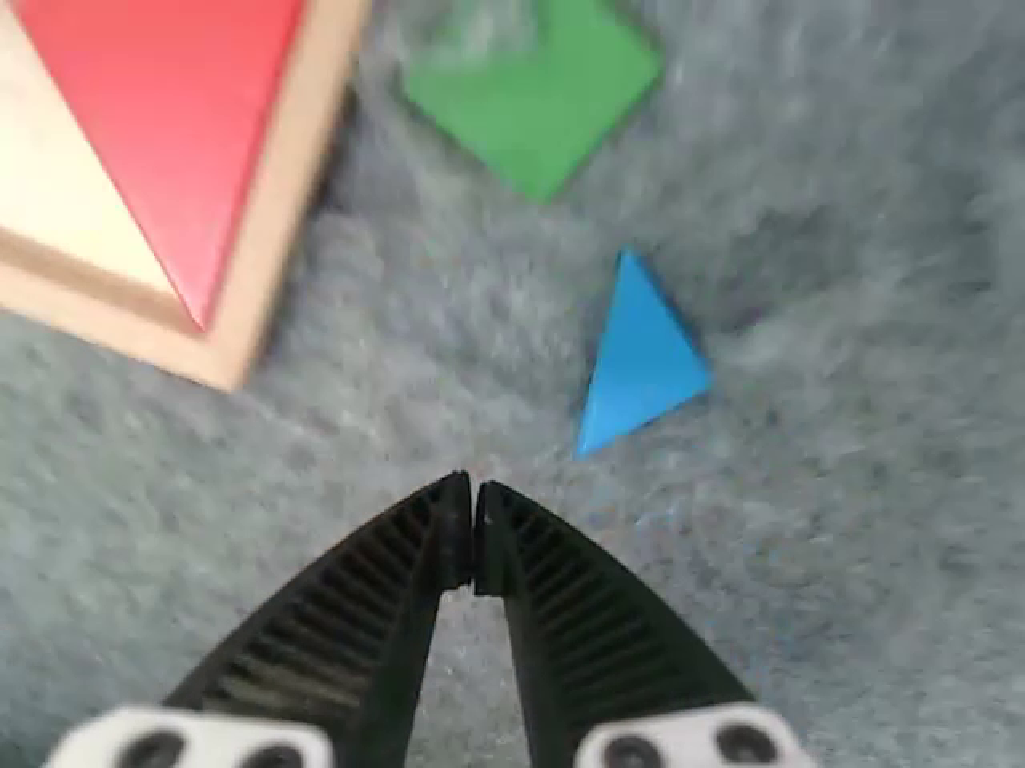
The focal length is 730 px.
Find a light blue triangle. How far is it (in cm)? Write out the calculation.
Pixel: (641, 360)
Edges: (597, 351), (710, 377)
Size in pixels = √((710 - 597)² + (377 - 351)²) = 116 px
Physical size ≈ 2.4 cm
Distance from the camera = focal length · physical size / size in pixels = 730 · 2.4 / 116 = 15.1 cm
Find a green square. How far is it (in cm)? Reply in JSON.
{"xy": [535, 84], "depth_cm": 13.4}
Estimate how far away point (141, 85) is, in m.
0.130
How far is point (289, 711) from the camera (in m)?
0.078
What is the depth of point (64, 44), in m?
0.127
